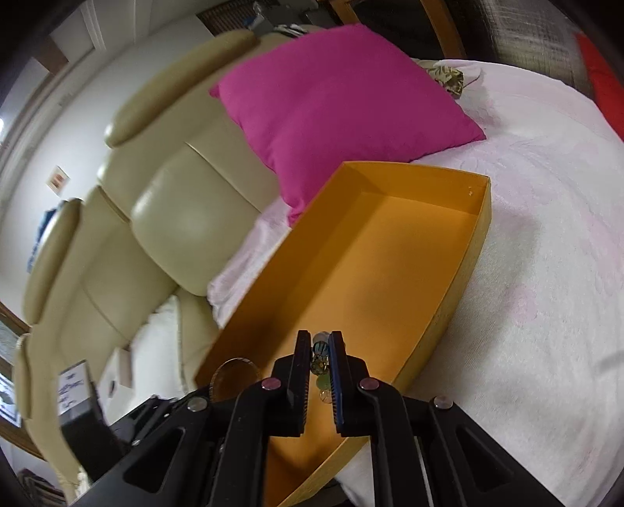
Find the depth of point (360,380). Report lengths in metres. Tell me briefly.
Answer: In camera coordinates, point (360,380) has a depth of 0.080 metres.
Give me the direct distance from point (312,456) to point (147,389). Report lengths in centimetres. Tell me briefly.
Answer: Measured point to point, point (312,456) and point (147,389) are 36.9 centimetres apart.
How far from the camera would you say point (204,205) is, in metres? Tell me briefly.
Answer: Point (204,205) is at a depth of 0.404 metres.
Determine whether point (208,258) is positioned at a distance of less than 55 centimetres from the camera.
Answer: yes
